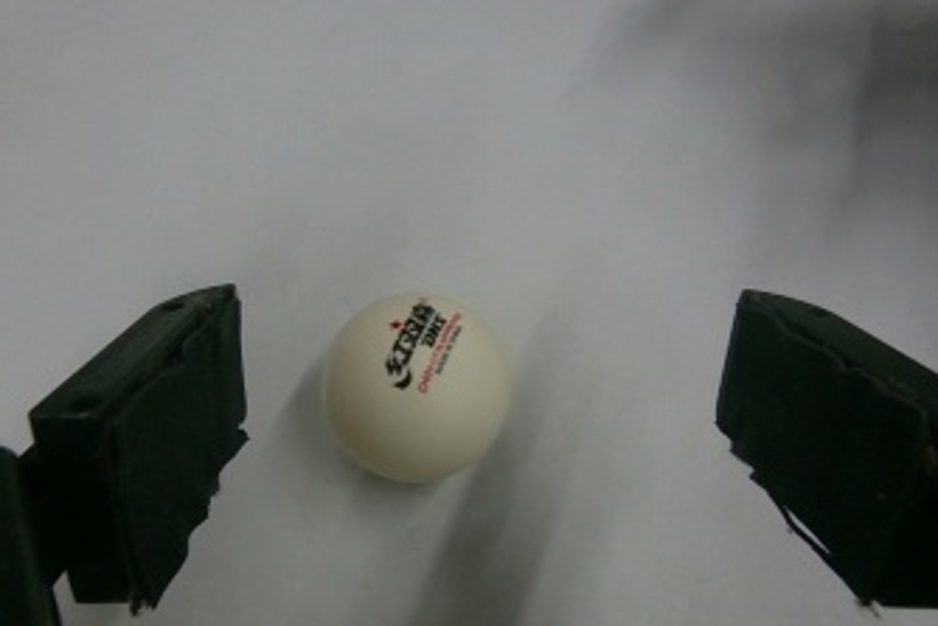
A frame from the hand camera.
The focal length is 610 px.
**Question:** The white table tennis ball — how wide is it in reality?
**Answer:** 38mm

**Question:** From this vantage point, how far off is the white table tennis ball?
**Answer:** 115mm

